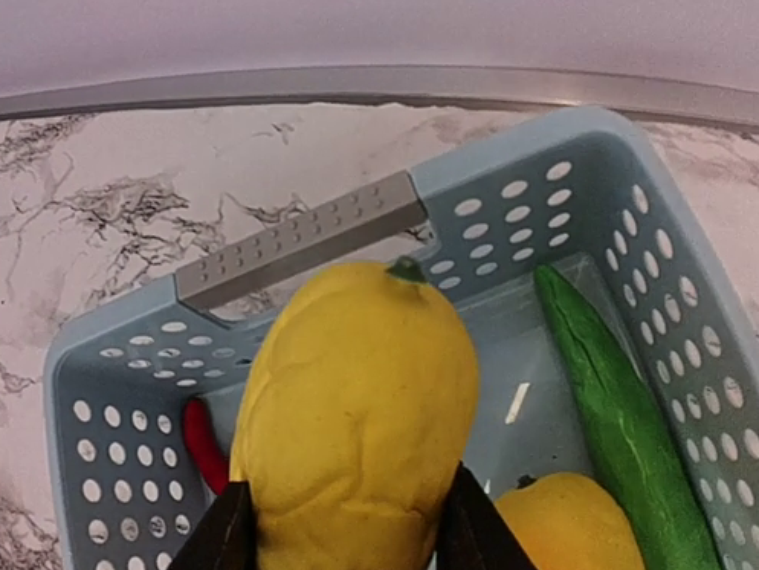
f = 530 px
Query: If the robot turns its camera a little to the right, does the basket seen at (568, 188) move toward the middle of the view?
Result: yes
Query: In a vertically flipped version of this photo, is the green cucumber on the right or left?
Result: right
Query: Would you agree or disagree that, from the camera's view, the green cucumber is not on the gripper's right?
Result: disagree
